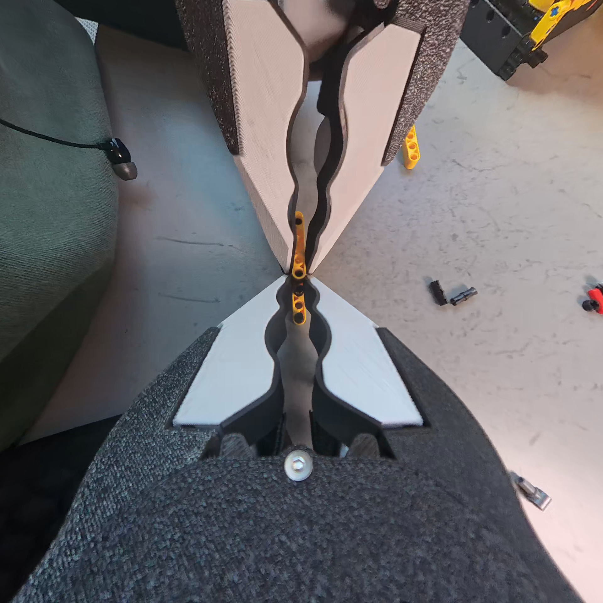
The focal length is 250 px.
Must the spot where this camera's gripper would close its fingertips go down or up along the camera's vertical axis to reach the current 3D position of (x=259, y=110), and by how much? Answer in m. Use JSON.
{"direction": "up", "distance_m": 0.054}

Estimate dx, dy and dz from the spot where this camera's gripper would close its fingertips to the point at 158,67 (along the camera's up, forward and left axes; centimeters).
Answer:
(15.8, 3.4, 10.5)

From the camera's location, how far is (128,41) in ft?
0.622

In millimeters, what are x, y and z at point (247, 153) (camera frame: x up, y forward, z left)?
(57, 98, 21)

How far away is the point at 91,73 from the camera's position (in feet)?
0.550

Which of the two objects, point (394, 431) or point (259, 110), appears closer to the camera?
point (394, 431)

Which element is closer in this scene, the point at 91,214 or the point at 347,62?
the point at 347,62

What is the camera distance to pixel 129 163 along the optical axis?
0.509ft

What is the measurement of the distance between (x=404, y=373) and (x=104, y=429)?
150 millimetres

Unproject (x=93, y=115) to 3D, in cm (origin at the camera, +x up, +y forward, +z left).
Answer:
(11.6, 15.7, 12.9)

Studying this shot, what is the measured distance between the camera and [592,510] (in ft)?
0.457

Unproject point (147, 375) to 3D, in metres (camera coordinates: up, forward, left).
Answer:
(-0.043, 0.148, 0.090)

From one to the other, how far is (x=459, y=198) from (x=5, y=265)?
0.811ft

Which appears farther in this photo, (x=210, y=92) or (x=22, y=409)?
(x=22, y=409)

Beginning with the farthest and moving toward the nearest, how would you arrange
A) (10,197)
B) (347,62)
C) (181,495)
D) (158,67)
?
1. (158,67)
2. (10,197)
3. (347,62)
4. (181,495)

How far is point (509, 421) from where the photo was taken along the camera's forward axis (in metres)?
0.147

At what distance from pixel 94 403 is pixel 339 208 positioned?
0.561 ft

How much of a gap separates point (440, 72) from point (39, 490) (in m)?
0.245

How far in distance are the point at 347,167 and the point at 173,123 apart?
14.8 cm

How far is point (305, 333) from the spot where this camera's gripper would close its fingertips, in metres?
0.034

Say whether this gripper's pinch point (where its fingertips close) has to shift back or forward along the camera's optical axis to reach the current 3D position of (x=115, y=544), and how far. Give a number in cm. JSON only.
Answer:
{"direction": "back", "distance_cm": 11.1}

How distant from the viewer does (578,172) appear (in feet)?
0.584

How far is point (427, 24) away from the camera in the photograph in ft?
0.275

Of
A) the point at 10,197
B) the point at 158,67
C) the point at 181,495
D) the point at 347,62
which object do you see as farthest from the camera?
the point at 158,67

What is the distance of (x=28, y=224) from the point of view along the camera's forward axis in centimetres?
11.2

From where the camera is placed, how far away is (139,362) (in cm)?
14.9

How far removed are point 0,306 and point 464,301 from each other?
234mm
